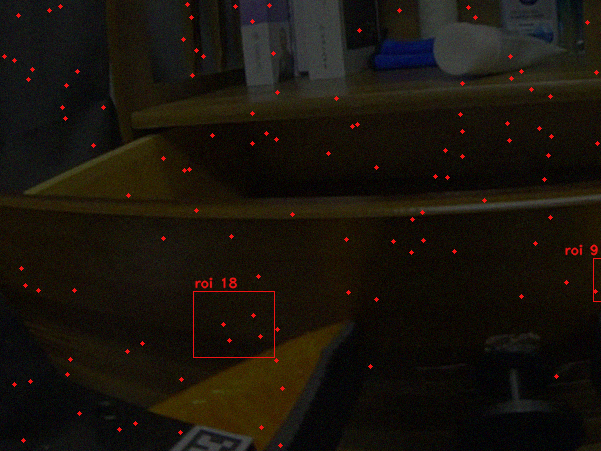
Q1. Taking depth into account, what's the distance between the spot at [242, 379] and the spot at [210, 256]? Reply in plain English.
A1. Straight-line distance, the spot at [242, 379] to the spot at [210, 256]: 4.9 centimetres.

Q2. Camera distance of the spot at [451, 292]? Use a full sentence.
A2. From the viewpoint of this photo, the spot at [451, 292] is 13.6 centimetres away.

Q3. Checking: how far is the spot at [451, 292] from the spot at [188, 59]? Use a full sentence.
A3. The estimated distance from the spot at [188, 59] to the spot at [451, 292] is 35.9 centimetres.

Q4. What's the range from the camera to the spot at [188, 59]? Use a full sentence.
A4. The z-distance from the camera to the spot at [188, 59] is 40.6 centimetres.

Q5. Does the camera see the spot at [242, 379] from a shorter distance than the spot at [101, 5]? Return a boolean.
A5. True

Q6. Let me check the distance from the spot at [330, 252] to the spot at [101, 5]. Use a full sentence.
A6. A straight line from the spot at [330, 252] to the spot at [101, 5] would be 86.9 centimetres long.

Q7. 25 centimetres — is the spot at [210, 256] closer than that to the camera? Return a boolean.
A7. True

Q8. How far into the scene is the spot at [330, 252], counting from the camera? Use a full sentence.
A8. The spot at [330, 252] lies at roughly 14.2 centimetres from the camera.

